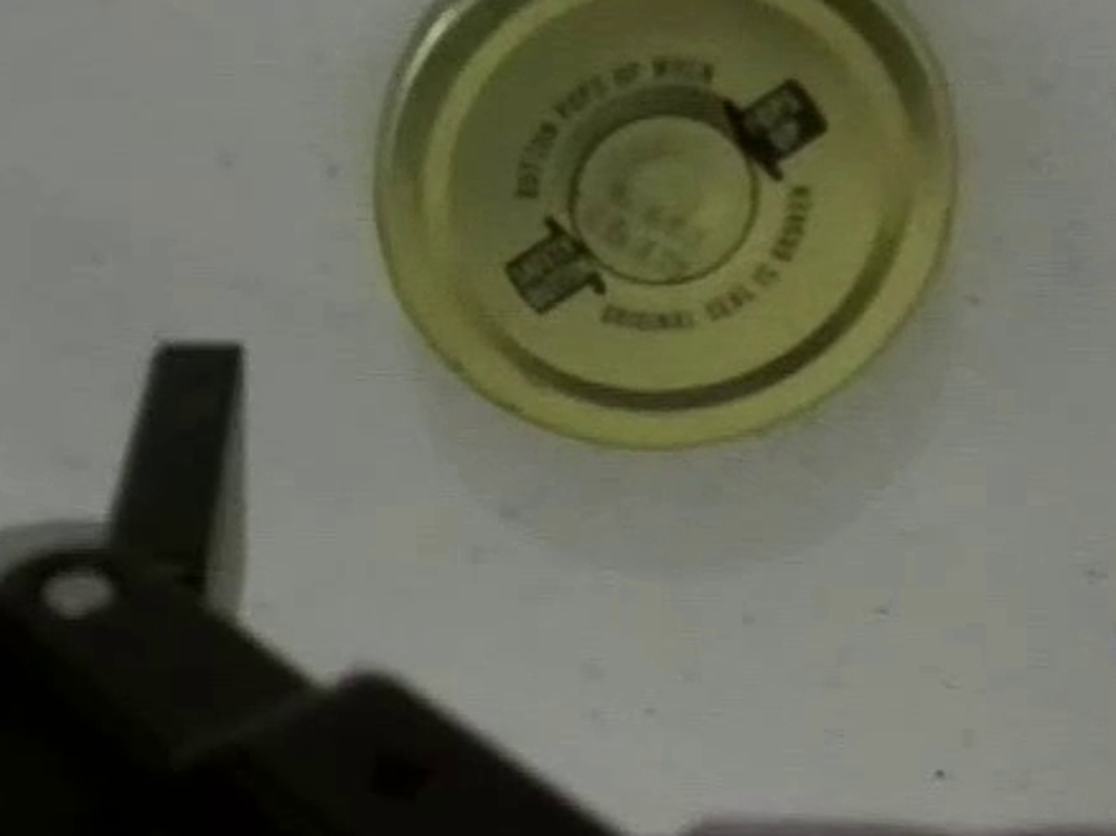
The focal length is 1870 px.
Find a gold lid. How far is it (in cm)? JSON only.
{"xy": [672, 153], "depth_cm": 20.5}
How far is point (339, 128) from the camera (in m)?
0.216
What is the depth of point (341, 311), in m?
0.226
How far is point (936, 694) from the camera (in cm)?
24.3
